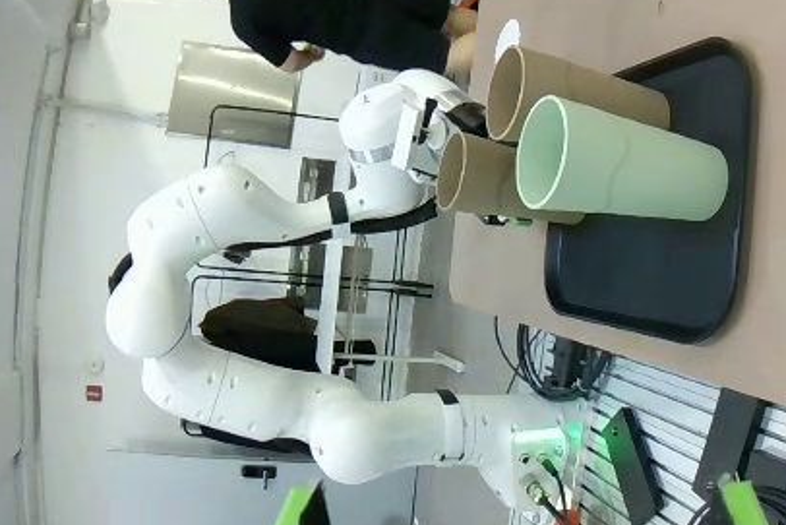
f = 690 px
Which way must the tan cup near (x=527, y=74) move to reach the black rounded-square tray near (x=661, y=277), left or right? right
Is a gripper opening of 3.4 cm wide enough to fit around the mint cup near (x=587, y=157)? no
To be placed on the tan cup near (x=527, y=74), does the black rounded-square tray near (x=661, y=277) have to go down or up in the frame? up
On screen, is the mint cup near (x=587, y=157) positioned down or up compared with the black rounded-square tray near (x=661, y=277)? up
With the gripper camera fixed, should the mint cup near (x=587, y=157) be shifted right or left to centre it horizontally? left
